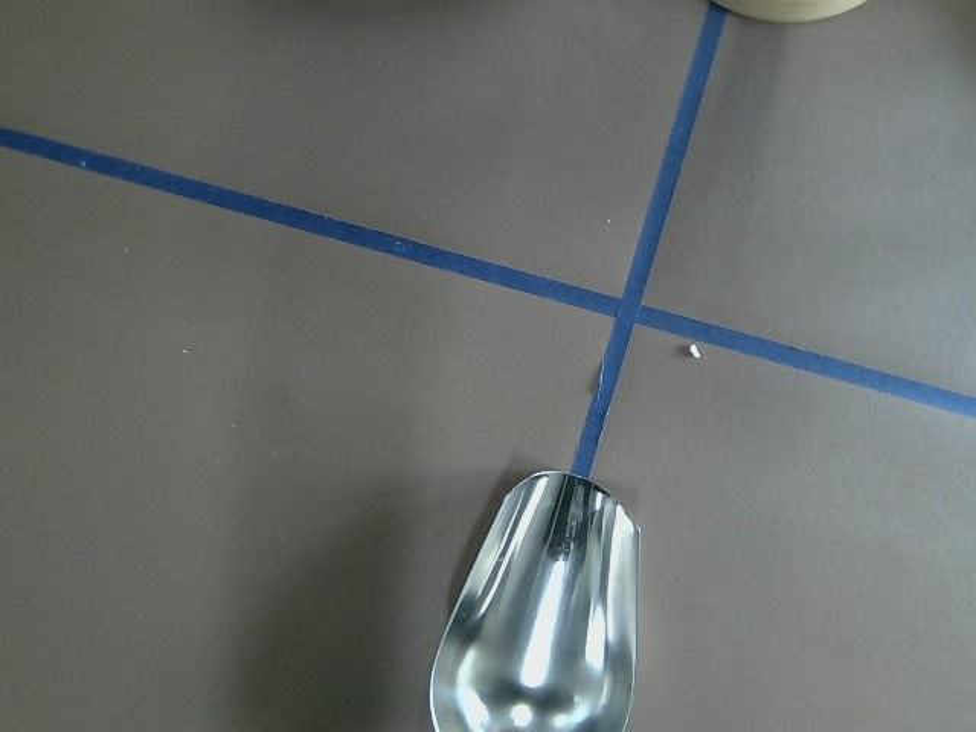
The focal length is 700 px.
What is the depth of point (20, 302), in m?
0.361
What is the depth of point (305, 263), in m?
0.360
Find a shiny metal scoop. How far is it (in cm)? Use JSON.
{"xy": [537, 654], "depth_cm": 34.7}
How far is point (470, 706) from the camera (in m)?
0.341
